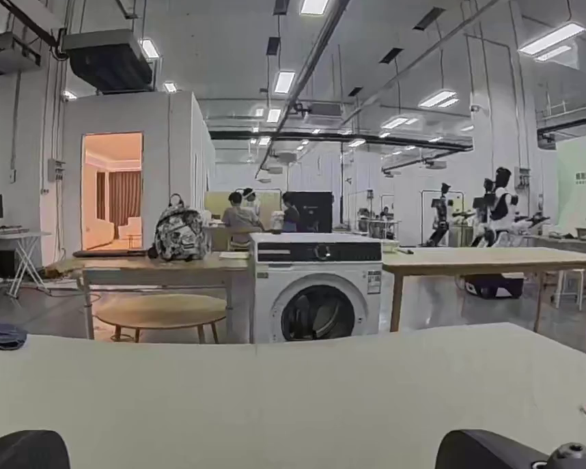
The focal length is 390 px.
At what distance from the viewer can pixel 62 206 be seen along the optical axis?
600.2cm

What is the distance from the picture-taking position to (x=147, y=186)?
20.726 feet

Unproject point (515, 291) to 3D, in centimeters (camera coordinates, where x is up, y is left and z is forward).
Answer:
(-65.0, -271.1, 423.8)

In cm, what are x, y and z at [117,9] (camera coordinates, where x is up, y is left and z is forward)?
(474.6, 347.6, 664.9)

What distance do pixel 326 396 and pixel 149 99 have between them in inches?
257.76

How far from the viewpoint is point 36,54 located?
15.995ft

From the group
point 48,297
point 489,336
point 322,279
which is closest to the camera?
point 489,336

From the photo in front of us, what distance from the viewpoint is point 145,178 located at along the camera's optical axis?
6.30 metres

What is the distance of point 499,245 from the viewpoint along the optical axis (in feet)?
14.49

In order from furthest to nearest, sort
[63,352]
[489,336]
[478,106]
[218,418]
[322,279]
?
1. [478,106]
2. [322,279]
3. [489,336]
4. [63,352]
5. [218,418]

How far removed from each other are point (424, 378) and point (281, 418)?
1.319 feet

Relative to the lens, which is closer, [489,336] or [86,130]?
[489,336]

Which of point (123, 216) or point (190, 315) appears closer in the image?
point (190, 315)

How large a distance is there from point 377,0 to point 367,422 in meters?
8.12

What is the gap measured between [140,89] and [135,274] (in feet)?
18.53

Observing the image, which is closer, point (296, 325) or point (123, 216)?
point (296, 325)

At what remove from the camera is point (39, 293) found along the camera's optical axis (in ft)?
13.33

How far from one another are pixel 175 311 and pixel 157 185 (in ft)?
15.85

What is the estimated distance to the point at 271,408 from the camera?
766 millimetres

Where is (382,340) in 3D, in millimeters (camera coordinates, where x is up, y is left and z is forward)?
(-342, -296, 1225)

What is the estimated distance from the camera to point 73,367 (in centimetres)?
86.2

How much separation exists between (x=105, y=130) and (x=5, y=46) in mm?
2346

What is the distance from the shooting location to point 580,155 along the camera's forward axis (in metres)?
4.50
